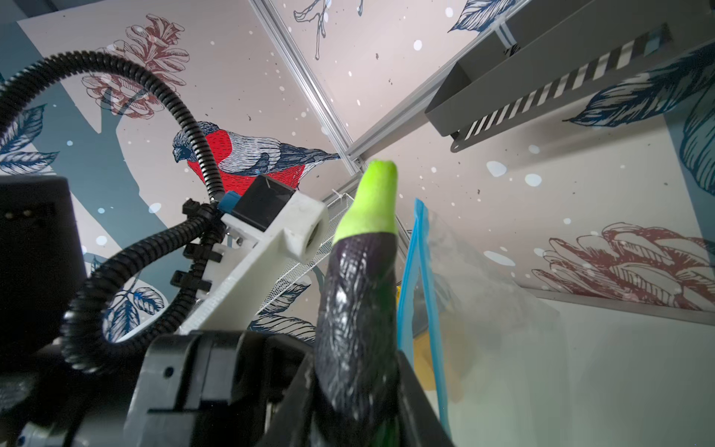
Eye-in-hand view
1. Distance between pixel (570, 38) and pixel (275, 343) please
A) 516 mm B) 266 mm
B) 266 mm
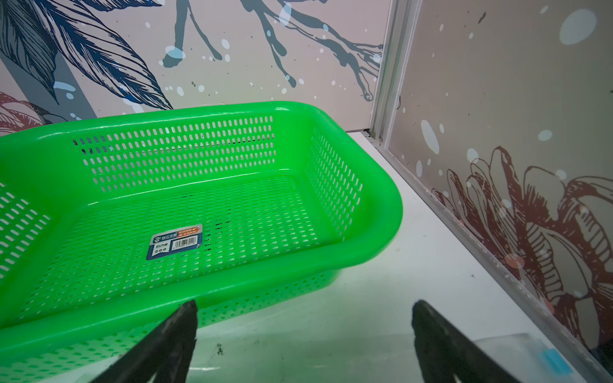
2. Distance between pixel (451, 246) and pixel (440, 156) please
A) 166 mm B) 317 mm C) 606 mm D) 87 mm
A) 166 mm
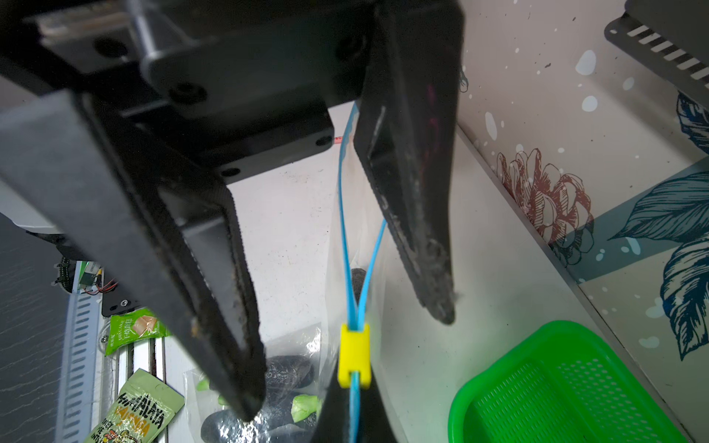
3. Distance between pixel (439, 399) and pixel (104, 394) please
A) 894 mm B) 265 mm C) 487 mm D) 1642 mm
C) 487 mm
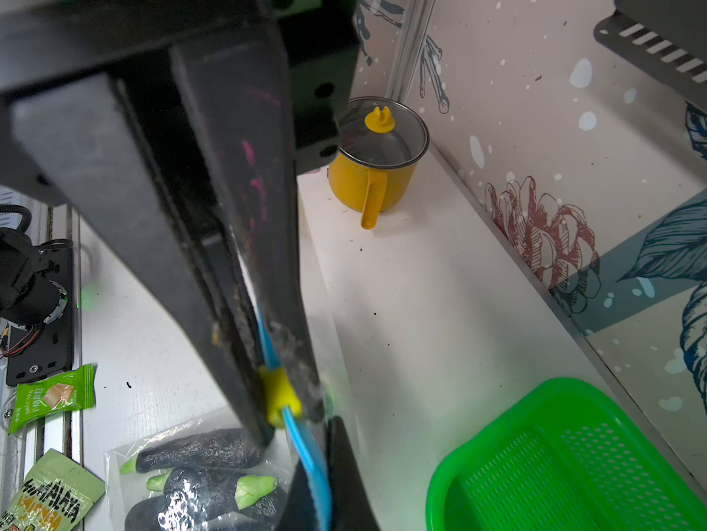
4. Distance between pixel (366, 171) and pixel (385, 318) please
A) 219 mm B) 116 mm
A) 219 mm
